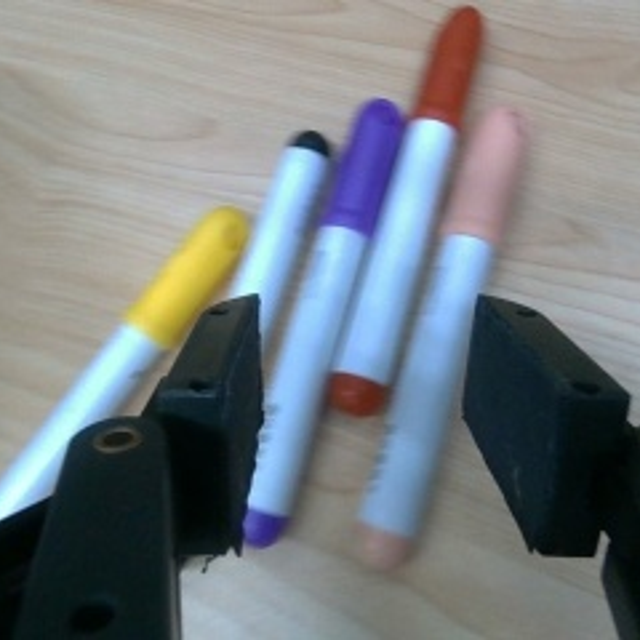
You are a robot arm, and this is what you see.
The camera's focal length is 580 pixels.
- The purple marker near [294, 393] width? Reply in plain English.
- About 14 millimeters, judging by the image.
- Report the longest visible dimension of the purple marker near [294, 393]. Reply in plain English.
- It measures roughly 134 millimeters.
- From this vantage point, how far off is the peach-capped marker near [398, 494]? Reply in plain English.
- 143 millimeters or so.
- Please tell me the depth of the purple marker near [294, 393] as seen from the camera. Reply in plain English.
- Depth: 155 millimeters.
